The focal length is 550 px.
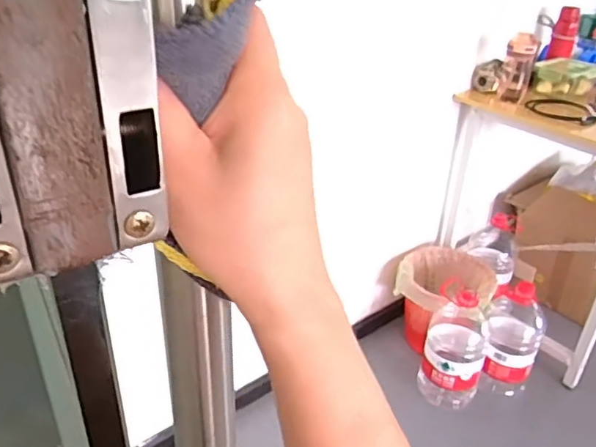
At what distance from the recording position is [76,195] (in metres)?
0.12

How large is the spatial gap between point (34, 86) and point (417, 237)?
168.6 cm

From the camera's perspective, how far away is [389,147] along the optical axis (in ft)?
5.38

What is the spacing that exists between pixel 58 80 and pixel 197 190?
0.301 ft

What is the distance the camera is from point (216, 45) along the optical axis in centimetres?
19.1

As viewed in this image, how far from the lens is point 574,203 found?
1.76 metres

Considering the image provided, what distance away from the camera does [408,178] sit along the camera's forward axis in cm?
167.0

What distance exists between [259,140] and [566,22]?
5.842 ft

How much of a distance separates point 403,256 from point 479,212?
0.43m

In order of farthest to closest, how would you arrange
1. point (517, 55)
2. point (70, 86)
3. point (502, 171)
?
point (502, 171), point (517, 55), point (70, 86)

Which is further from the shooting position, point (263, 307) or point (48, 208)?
point (263, 307)

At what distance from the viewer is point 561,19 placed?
166.5cm

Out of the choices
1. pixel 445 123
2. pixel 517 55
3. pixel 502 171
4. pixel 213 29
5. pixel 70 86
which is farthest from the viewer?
pixel 502 171

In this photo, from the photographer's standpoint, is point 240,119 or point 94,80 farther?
point 240,119

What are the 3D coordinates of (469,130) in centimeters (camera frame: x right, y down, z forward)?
(51.0, -27.6, 162.2)

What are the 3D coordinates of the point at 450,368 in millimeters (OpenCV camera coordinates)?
(392, 374, 1402)

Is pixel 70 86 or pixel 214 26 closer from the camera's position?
pixel 70 86

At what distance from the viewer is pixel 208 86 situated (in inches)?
8.10

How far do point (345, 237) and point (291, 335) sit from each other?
1446 millimetres

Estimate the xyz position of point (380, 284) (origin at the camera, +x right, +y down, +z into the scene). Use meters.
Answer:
(0.253, 0.187, 1.671)

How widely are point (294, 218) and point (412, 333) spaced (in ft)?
5.03

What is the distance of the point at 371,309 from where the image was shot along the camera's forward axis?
1.69 m

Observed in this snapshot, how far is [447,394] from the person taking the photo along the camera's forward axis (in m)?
1.49
